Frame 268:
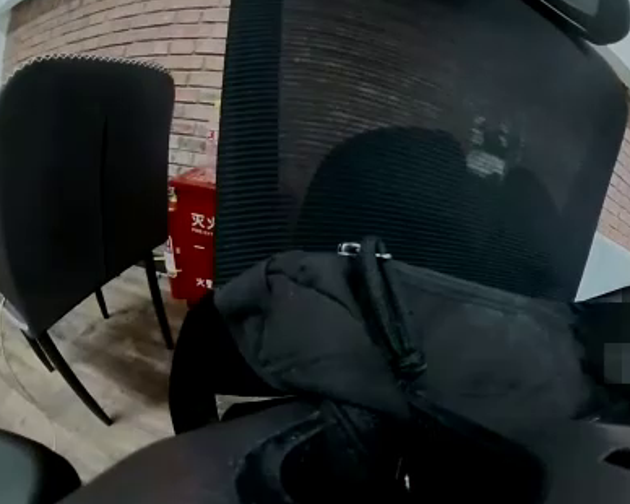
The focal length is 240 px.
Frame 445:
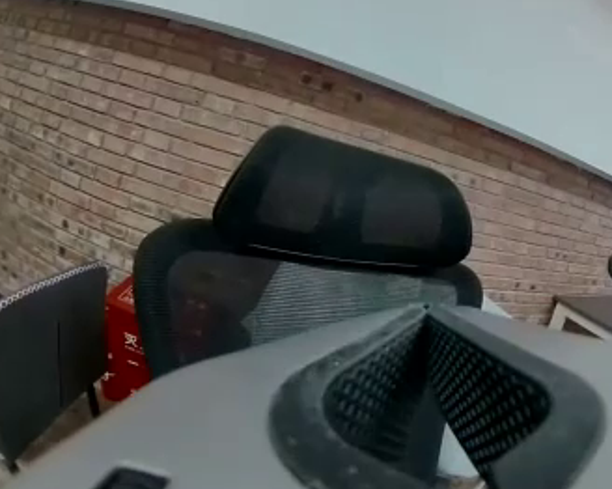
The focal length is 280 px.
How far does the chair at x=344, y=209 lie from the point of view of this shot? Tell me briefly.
About 364 mm.

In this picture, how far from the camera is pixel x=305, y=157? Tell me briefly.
I'd say 342 mm.

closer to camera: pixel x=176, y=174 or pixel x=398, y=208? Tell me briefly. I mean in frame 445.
Pixel x=398, y=208 is closest.

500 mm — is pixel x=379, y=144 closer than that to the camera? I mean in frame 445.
No.

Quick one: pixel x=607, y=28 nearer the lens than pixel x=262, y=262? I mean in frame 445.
No.

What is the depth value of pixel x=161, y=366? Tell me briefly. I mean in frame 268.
Around 699 mm.

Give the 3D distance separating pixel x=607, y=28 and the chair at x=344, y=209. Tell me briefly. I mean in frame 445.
Roughly 1541 mm in a straight line.

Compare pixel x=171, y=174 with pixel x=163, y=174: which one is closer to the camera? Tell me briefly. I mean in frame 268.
Looks like pixel x=163, y=174.

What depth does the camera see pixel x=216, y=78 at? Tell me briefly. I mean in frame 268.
Approximately 750 mm.

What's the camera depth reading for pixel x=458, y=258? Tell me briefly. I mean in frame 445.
Close to 390 mm.

